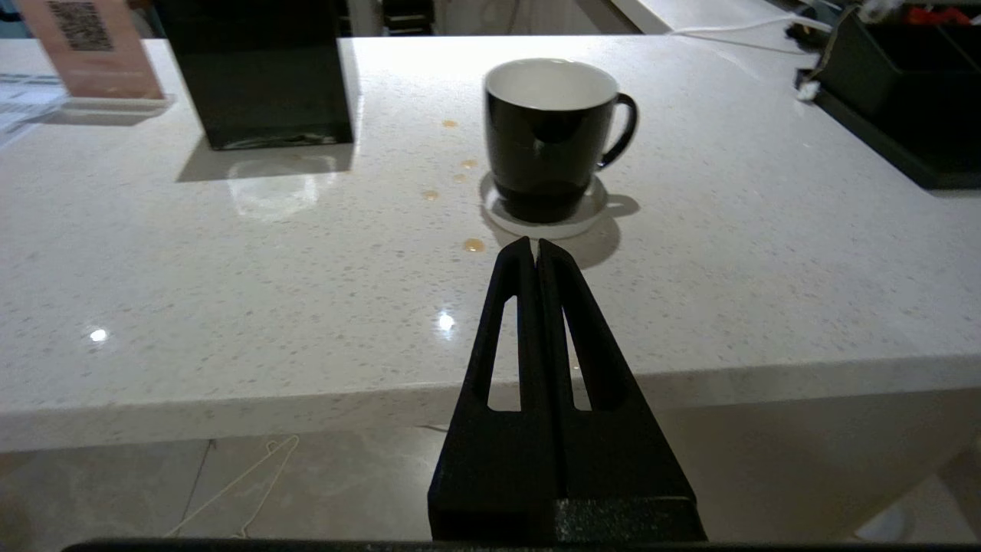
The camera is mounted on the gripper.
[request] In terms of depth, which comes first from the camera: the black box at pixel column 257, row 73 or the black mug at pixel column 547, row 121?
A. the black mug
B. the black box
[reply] A. the black mug
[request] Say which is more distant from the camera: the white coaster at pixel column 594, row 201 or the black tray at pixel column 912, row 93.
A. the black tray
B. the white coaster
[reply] A. the black tray
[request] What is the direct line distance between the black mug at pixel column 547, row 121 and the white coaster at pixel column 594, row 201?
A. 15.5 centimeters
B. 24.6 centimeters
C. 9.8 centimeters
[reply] C. 9.8 centimeters
